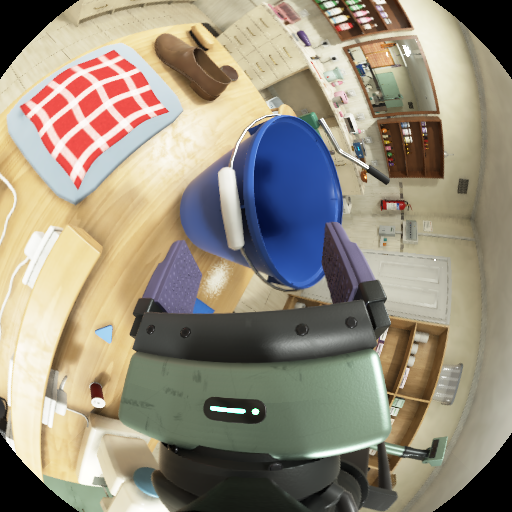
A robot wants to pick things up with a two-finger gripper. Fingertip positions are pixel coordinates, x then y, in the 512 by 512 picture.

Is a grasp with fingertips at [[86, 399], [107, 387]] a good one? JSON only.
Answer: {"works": true}

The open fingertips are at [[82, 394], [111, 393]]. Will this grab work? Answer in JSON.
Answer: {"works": true}

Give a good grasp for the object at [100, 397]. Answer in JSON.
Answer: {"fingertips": [[86, 393], [107, 394]]}

